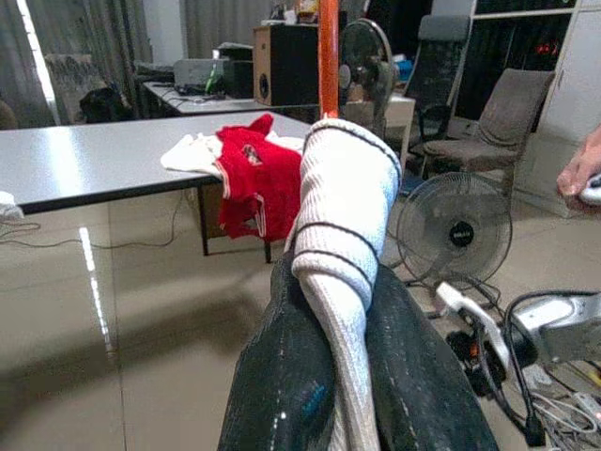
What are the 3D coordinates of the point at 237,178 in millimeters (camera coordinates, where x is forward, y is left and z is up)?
(841, 150, 106)

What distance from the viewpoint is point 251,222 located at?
36.47 inches

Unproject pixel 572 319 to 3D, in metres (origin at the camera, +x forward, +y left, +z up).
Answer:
(0.381, -0.269, -0.095)

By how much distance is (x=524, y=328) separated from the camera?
39.5 centimetres

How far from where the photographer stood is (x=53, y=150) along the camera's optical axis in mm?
935

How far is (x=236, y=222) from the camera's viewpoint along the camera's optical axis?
893mm

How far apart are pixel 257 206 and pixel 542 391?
102.7 centimetres

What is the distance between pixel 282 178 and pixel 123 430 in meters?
0.759

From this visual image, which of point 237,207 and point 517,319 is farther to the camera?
point 237,207

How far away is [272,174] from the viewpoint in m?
0.891

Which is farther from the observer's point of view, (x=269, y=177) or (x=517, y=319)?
(x=269, y=177)

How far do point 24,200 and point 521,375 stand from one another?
805mm

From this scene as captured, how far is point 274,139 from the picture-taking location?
1023 millimetres

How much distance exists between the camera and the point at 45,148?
94.7 centimetres

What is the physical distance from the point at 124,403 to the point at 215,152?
2.380 ft

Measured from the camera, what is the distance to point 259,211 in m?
0.902

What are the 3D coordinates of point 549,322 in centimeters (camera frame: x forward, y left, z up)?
(38.9, -25.2, -9.9)

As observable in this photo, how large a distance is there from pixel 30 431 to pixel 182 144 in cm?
81.6

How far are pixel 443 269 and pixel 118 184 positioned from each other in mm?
1170

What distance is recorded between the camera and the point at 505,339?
39.3 centimetres
